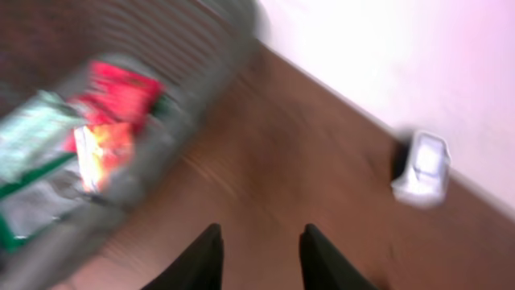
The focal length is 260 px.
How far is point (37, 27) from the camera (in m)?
0.356
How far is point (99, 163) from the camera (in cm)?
37.9
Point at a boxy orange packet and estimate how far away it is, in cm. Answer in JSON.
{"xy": [105, 141], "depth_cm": 38.5}
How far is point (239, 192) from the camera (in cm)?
49.4
